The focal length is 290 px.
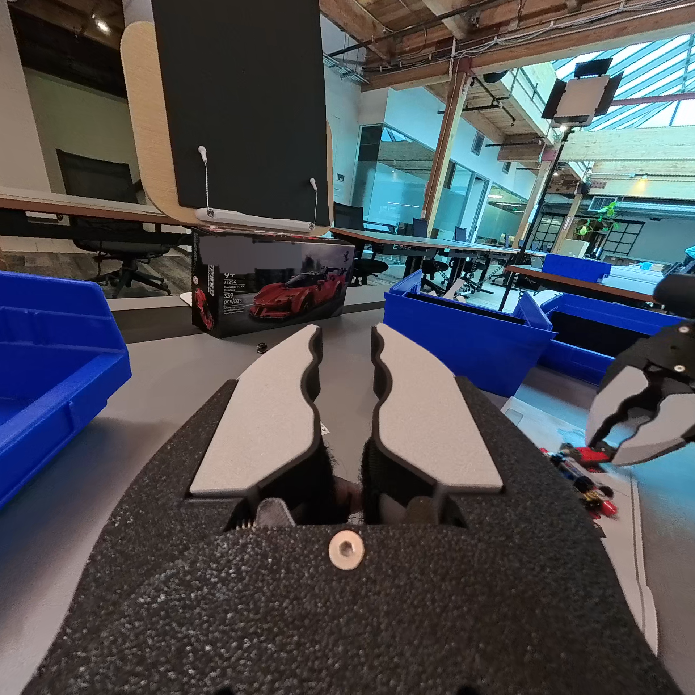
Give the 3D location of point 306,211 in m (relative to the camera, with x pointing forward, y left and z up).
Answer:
(0.567, 0.080, 0.265)

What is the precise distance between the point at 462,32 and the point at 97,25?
16.607 ft

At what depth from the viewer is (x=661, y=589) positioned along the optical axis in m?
0.18

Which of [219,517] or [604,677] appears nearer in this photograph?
[604,677]

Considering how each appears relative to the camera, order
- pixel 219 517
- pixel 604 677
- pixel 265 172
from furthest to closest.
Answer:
pixel 265 172 → pixel 219 517 → pixel 604 677

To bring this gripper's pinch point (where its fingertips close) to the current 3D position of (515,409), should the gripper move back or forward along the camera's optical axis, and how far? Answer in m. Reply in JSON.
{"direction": "forward", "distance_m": 0.218}

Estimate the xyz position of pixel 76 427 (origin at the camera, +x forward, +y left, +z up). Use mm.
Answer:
(185, 172, -51)

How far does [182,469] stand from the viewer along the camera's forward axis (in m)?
0.07

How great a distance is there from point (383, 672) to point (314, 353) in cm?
8.3

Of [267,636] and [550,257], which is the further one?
[550,257]

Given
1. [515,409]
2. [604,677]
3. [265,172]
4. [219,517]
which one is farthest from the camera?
[265,172]

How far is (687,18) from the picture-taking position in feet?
8.50

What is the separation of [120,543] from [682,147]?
786.1 cm

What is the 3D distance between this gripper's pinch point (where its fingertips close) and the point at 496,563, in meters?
0.11

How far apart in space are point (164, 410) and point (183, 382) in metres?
0.05

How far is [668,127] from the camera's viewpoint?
4.71 meters

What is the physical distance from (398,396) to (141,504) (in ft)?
0.22

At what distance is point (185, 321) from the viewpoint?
0.46m

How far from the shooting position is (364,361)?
0.42 m

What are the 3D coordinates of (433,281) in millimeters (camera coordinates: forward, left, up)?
(4688, -1388, 1062)

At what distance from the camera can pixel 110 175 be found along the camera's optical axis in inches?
89.53

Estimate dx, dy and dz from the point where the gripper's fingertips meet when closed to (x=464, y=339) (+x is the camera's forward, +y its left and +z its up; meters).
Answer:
(0.234, -0.153, 0.002)

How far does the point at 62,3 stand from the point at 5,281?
6.92 metres

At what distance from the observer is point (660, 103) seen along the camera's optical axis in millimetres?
4589

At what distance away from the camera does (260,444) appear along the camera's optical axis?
0.240ft

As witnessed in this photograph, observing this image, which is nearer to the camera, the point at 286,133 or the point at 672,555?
the point at 672,555

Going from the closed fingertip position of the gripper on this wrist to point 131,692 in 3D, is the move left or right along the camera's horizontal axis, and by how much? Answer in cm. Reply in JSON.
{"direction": "left", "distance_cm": 2.7}
